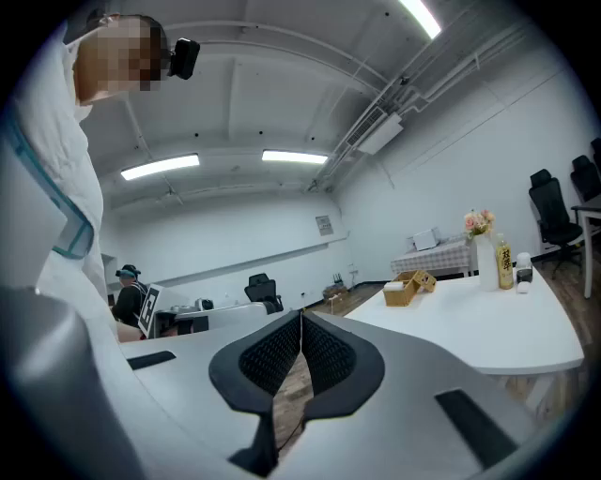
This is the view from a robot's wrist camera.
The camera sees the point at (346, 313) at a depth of 2.32 m.
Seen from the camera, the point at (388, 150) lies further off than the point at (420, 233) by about 0.72 m.
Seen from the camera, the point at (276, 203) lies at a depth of 3.38 m.
